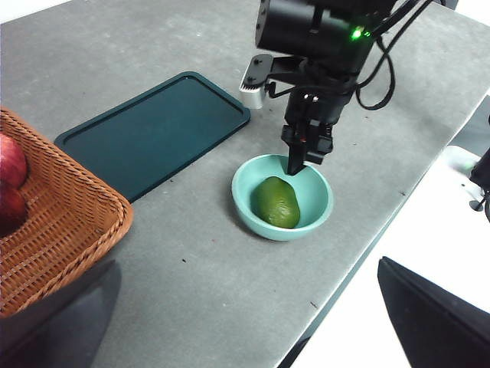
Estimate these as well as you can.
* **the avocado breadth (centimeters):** 5.1
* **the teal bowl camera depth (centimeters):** 40.8
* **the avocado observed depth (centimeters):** 42.3
